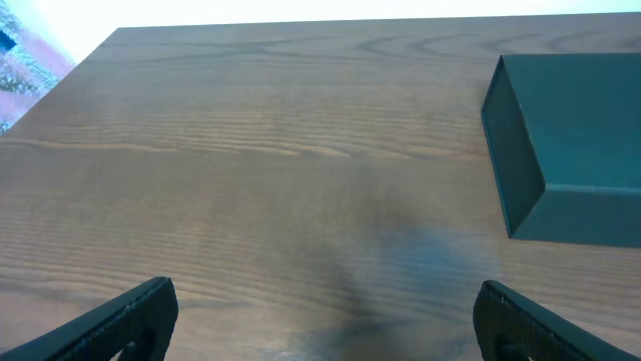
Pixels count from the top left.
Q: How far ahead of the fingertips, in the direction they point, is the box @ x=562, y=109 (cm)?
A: Roughly 21.7 centimetres.
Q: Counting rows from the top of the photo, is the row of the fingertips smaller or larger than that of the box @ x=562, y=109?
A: Larger.
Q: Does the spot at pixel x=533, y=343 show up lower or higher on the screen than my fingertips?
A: Lower.
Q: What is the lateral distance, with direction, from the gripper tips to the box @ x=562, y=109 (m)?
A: 0.215 metres right.
